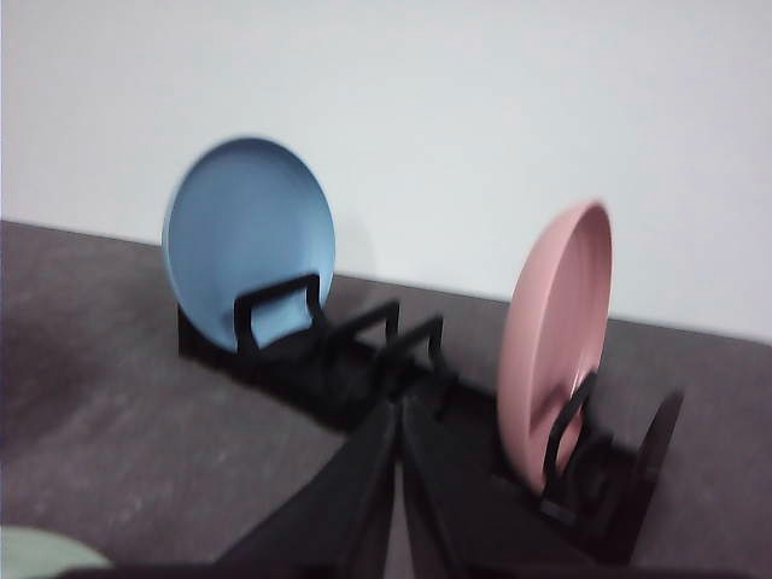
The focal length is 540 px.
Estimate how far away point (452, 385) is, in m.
0.480
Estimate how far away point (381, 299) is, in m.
0.704
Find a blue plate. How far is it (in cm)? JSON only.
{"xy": [247, 226], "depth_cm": 51.6}
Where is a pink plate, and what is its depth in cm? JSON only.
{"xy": [559, 308], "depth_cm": 42.2}
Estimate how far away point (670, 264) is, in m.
0.706
